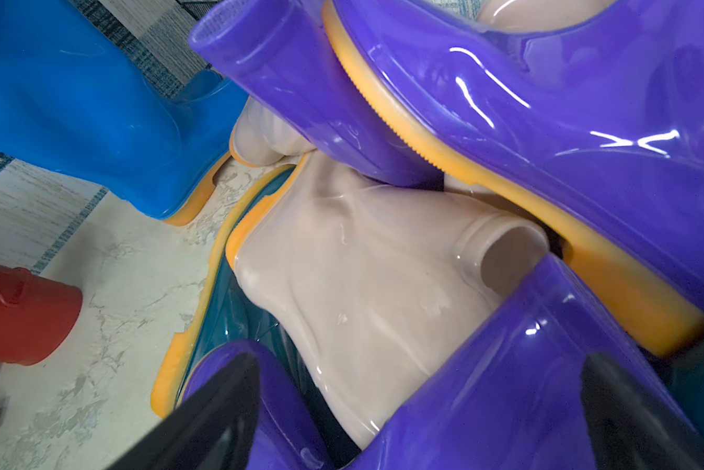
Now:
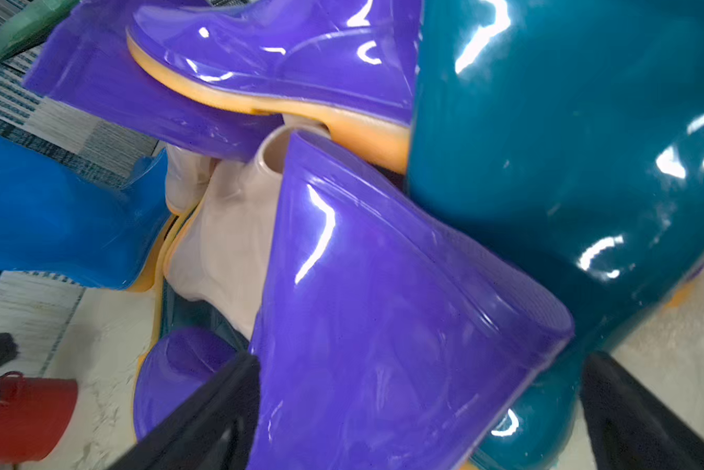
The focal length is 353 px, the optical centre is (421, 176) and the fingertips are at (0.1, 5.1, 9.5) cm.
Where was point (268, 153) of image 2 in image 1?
[488, 253]
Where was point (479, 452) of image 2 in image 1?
out of view
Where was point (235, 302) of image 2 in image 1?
[325, 357]
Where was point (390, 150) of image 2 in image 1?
[651, 321]
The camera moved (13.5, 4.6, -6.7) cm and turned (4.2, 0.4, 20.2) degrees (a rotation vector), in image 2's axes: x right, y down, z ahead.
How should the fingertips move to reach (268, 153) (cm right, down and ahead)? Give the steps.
Match in image 1: (488, 253)
Lens distortion: small
With the camera's turn undone = (488, 253) rotated by (-4.2, -0.4, -20.2) degrees = (514, 252)
Parallax in x = 514 − 268 = 246 px
Pixels from centre = 514 − 421 = 93 px
Depth = (focal length × move right − pixels from centre × move ahead) / parallax = (353 × 13.5 − 93 × (-6.7)) / 246 = (4765.5 − (-623.1)) / 246 = 5388.6 / 246 = 21.9 cm
Right of the camera = (x − centre x) × depth / focal length = (268 − 421) × 21.9 / 353 = -9.5 cm
Down from the camera = (y − centre y) × depth / focal length = (153 − 176) × 21.9 / 353 = -1.4 cm
Offset = (right, down, depth) − fingertips = (-9.5, -1.4, 21.9) − (0.1, 5.1, 9.5) = (-9.6, -6.5, 12.4) cm
Would closing now pinch that exact spot? no
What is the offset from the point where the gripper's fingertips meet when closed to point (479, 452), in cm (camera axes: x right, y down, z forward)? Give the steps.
Match in image 1: out of view, so can't triangulate
Depth ≈ 19.7 cm
Right of the camera ≈ 3.3 cm
Down from the camera ≈ 14.4 cm
Offset = (right, down, depth) − fingertips = (3.3, 14.4, 19.7) − (0.1, 5.1, 9.5) = (3.2, 9.3, 10.2) cm
Would closing now pinch that exact spot? no
